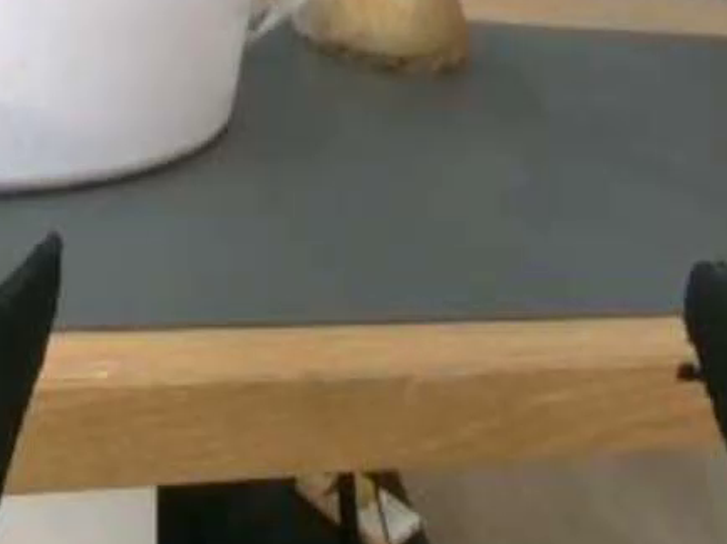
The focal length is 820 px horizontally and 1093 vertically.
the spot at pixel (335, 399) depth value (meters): 0.218
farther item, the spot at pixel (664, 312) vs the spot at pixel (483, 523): spot at pixel (483, 523)
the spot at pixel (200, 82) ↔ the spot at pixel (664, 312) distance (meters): 0.174
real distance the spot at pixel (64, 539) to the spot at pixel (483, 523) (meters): 0.803
